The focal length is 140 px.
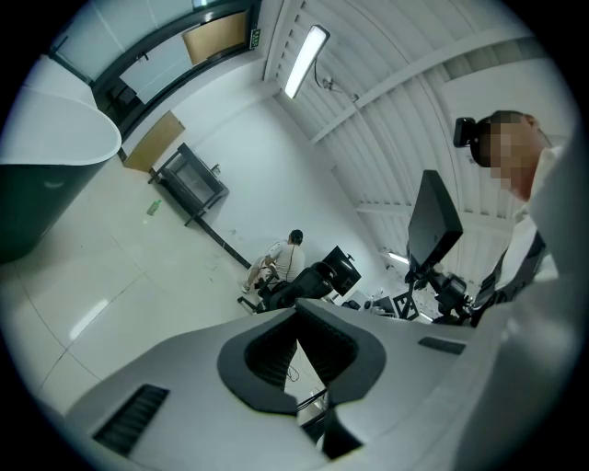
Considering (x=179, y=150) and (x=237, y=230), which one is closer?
(x=179, y=150)

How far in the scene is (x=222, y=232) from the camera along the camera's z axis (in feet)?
7.829

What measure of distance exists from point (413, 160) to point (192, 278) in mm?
3014

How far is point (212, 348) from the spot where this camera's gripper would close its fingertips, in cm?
7.7

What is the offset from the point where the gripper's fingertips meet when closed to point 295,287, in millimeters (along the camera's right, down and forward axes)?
(-15, 469, 1212)

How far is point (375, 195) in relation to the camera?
2.527 m

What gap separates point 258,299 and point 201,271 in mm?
981

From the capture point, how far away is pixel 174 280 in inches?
38.65

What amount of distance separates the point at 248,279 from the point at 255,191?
1508 millimetres

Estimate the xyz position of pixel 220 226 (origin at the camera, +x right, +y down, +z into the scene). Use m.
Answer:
(-1.388, -0.145, 2.355)

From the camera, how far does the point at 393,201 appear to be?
7.395ft

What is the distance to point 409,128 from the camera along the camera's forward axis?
3.701ft

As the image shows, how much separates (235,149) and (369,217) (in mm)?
3262

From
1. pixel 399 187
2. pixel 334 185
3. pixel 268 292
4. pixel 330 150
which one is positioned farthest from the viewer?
pixel 334 185

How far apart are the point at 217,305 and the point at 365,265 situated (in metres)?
3.673

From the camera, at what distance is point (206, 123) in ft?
5.589

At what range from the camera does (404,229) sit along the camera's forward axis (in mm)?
2493

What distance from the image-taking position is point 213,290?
137.0cm

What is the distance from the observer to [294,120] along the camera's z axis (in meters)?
2.263

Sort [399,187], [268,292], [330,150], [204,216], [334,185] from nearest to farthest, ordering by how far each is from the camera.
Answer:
[268,292], [399,187], [204,216], [330,150], [334,185]

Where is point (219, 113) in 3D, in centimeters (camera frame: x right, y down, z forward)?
(-129.6, -204.3, 172.0)

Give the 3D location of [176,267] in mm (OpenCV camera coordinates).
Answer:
(-1189, 323, 1108)

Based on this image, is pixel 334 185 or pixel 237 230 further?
pixel 334 185

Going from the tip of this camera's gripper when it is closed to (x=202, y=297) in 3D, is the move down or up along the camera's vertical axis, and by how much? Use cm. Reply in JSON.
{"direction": "down", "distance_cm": 56.2}

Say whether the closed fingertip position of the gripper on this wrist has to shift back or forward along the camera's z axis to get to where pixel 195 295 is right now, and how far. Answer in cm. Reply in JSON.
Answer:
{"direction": "forward", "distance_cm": 97.1}

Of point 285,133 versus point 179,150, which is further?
point 285,133

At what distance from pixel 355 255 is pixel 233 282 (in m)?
2.922
